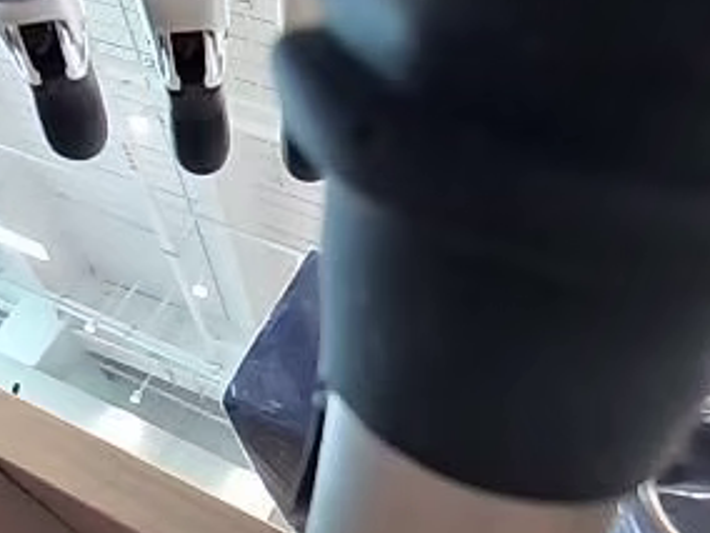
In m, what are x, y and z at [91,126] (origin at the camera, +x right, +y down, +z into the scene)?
(-0.071, -0.037, 0.199)

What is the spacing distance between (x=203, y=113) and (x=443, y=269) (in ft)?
0.586

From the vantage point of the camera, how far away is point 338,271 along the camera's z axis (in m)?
0.060

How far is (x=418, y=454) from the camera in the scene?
0.203 ft

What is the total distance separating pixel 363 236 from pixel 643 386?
0.076 feet

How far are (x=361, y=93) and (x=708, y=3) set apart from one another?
0.021m

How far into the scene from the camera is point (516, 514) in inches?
2.49

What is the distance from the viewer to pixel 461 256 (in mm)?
52

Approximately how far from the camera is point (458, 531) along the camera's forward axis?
65 millimetres

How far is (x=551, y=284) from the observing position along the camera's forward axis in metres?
0.052

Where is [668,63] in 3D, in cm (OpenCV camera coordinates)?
(1.8, -1.2, 4.7)

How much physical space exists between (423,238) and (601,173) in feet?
0.038

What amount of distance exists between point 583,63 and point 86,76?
6.26 inches

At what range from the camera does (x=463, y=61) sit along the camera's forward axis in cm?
5.0

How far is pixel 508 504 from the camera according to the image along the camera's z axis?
62mm

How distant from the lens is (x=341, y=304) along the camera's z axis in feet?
0.198

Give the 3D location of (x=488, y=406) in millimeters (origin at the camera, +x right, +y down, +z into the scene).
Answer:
(10, 11, 58)

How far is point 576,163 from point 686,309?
0.014m
